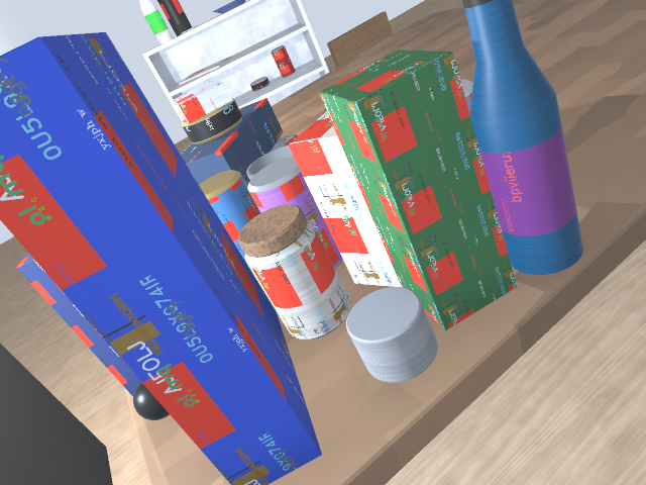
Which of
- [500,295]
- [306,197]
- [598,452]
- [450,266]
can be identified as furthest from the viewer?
[598,452]

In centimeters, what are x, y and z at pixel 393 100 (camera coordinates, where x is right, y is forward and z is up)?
(4.4, 30.1, 8.9)

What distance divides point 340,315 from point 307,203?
12.2cm

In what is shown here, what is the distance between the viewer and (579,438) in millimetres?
881

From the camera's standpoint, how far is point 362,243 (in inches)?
17.55

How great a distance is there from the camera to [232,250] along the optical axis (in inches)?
16.85

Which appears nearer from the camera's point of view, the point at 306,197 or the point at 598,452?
the point at 306,197

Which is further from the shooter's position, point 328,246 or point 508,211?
point 328,246

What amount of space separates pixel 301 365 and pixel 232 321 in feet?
0.537

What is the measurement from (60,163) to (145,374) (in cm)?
12.7

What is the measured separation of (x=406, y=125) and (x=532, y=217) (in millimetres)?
133

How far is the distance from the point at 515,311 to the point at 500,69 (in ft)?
0.593

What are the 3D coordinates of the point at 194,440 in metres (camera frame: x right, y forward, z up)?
(-0.082, 0.304, -0.125)

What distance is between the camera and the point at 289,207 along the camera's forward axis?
0.425 metres

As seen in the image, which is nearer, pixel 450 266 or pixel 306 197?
pixel 450 266

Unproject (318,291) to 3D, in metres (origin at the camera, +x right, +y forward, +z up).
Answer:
(-0.004, 0.419, -0.043)

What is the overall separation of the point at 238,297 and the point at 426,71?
0.195 meters

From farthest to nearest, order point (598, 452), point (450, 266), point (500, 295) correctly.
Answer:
point (598, 452)
point (500, 295)
point (450, 266)

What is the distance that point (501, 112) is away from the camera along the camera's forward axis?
0.331 m

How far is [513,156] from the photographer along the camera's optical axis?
343 mm

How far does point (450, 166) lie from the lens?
0.332 metres

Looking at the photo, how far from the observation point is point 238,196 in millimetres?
539

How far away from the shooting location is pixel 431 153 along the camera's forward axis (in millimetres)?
324
